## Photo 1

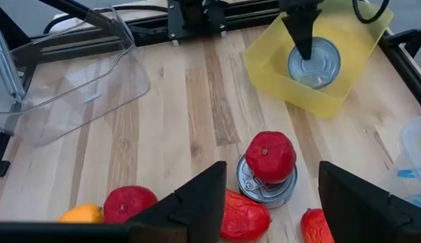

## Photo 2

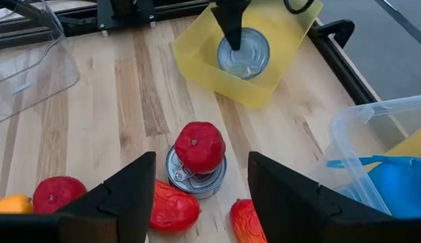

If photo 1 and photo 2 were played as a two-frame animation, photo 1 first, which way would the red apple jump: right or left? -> Left.
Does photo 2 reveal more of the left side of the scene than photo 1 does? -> No.
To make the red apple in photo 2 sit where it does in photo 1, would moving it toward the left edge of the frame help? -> No.
